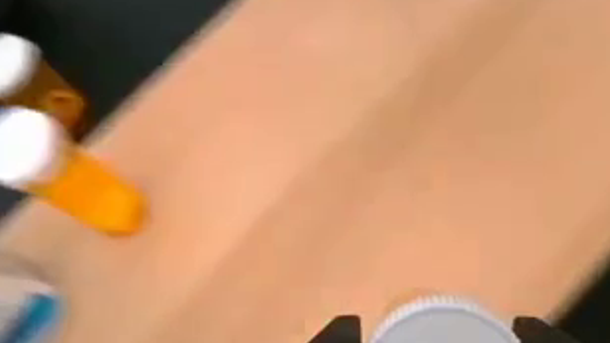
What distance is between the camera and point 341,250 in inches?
9.24

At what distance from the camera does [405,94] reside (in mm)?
254

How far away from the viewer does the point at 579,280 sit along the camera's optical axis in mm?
201

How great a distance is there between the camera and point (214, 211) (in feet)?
0.855

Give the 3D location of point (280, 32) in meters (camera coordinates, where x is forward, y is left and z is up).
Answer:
(0.288, 0.010, 0.059)

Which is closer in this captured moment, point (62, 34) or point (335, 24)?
point (335, 24)

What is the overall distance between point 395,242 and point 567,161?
0.223 ft

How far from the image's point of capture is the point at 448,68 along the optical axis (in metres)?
0.252

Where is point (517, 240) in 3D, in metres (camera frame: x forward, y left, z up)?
(0.213, -0.073, -0.024)

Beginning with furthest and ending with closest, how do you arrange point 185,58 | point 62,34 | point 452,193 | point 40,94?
point 62,34
point 40,94
point 185,58
point 452,193

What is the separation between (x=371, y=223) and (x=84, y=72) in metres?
0.363

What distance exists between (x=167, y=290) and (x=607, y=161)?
17.0 centimetres

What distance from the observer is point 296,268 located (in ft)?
0.781

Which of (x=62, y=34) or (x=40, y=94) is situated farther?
(x=62, y=34)

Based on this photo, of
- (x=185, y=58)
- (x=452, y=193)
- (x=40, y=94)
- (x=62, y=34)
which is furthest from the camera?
(x=62, y=34)

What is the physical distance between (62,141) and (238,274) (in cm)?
7.6

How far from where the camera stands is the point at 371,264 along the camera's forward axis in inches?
8.99

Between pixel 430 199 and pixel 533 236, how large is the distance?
4.0 centimetres

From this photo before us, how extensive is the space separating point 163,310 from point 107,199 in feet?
0.154

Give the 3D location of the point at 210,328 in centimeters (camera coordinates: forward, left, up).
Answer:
(23.9, 3.4, -5.8)

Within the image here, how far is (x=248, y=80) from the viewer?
283 millimetres

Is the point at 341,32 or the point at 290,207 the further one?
the point at 341,32

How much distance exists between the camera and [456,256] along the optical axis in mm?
219
